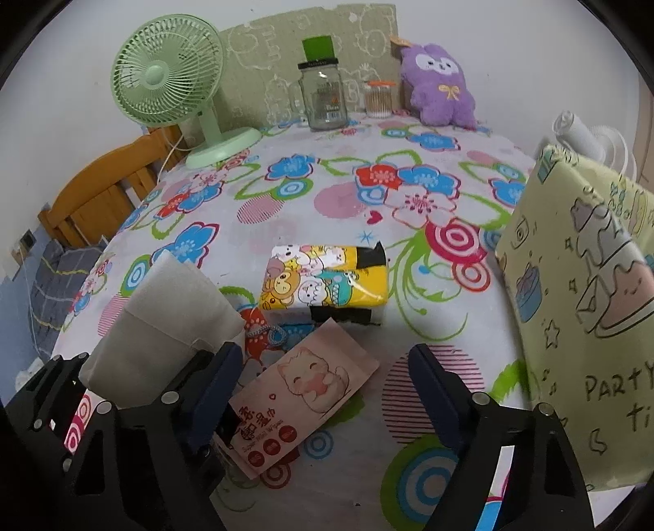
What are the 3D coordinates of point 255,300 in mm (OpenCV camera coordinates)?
(-50, 14, 174)

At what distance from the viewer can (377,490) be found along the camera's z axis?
0.087 meters

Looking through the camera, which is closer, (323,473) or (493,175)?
(323,473)

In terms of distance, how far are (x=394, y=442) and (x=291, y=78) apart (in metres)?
0.628

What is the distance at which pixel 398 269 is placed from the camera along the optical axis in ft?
0.561

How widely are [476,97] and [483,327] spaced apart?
62.1 centimetres

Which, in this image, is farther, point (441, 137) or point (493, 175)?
point (441, 137)

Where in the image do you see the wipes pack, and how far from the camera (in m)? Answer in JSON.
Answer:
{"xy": [303, 400], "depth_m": 0.114}

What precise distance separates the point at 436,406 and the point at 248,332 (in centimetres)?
12.2

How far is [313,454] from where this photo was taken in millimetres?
105

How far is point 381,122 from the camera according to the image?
402 millimetres

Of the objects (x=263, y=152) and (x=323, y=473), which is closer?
(x=323, y=473)

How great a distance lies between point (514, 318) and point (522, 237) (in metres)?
0.053

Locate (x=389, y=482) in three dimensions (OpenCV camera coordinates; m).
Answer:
(0.031, 0.097, 0.089)

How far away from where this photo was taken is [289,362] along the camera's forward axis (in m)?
0.124

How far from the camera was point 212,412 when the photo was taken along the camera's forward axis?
7.4 cm

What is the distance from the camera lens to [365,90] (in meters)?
0.393

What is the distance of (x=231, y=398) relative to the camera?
0.367 ft
